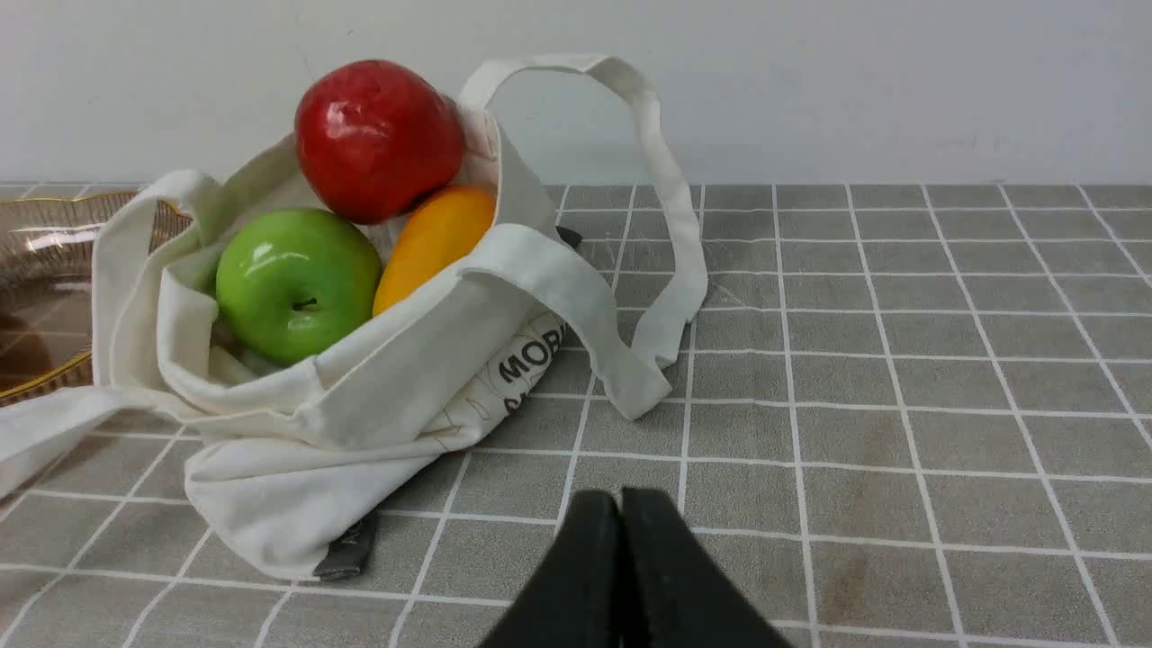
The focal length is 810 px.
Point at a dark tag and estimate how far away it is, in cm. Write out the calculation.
Location: (346, 553)
Edges: (331, 581), (374, 513)
Size in the image = sqrt((374 - 331)^2 + (581 - 513)^2) = 80 px
Actual size ≈ 3.3 cm
Depth = focal length * actual size / size in the image = 810 * 3.3 / 80 = 33.4 cm
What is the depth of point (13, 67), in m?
0.62
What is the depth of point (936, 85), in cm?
52.3
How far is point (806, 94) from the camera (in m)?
0.54
